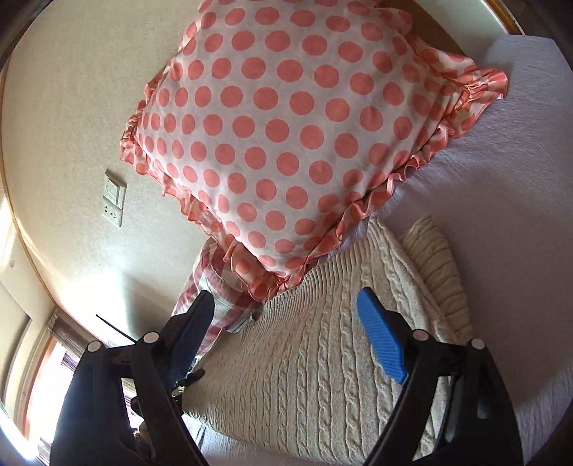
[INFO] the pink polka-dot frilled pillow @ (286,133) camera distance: 23.2 centimetres.
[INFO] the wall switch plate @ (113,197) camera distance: 45.0 centimetres.
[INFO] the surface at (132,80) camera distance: 28.1 centimetres.
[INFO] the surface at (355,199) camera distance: 27.6 centimetres.
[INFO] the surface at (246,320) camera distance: 40.9 centimetres.
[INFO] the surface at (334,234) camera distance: 30.0 centimetres.
